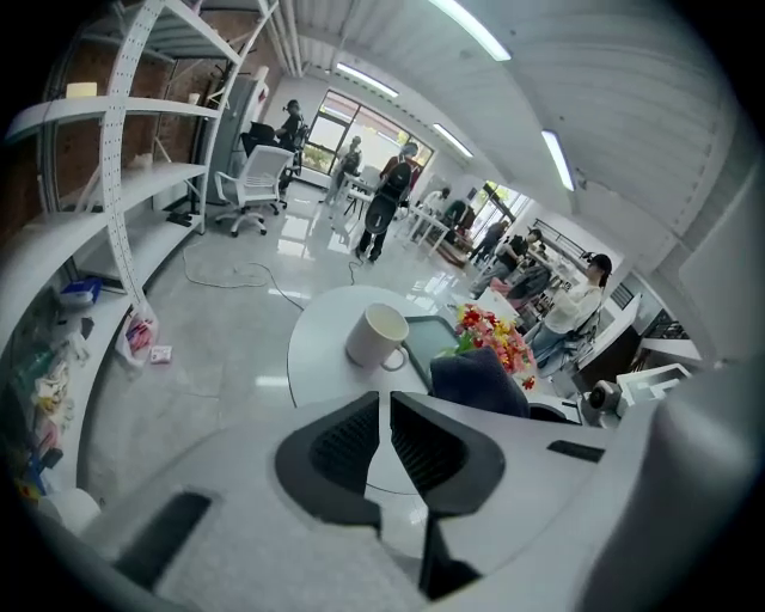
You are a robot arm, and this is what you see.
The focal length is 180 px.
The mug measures 96 millimetres across.
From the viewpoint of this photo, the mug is 269 millimetres away.
